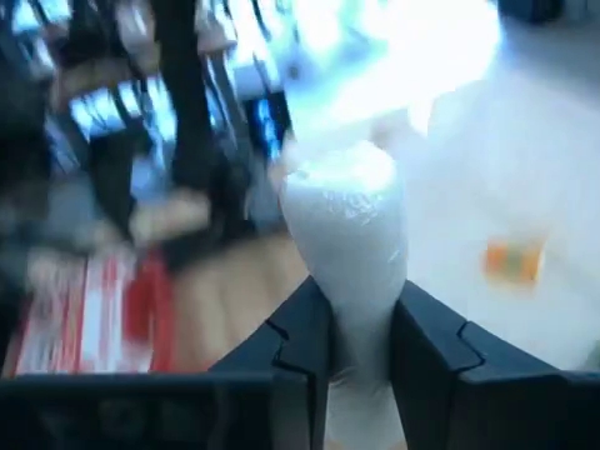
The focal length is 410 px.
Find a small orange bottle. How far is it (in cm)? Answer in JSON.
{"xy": [513, 260], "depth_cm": 49.4}
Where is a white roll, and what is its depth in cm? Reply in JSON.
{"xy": [344, 238], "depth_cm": 7.7}
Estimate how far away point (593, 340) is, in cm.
40.3
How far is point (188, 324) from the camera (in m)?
0.53
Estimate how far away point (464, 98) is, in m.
0.50
